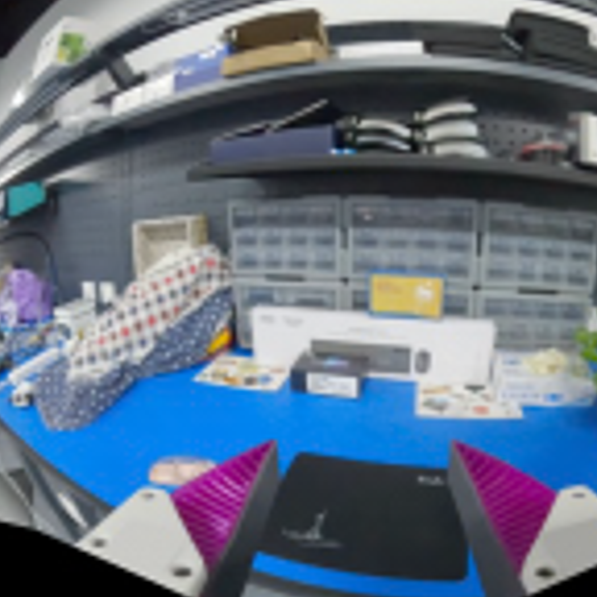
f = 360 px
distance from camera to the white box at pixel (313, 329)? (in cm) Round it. 80
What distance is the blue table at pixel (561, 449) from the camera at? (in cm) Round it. 45
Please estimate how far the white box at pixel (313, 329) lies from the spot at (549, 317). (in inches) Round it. 21
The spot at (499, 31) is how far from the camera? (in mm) 577
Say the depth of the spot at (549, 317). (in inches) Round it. 26
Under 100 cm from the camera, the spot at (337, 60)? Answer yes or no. Yes
